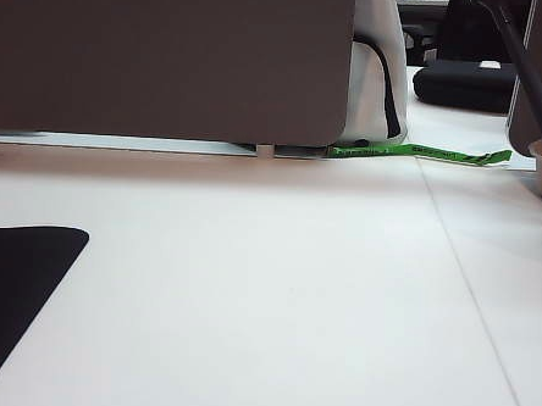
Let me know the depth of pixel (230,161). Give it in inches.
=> Approximately 27.8 inches
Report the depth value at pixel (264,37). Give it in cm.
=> Approximately 65.5 centimetres
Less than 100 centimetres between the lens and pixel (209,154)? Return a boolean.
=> True
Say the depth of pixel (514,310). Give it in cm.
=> Approximately 41.7 centimetres
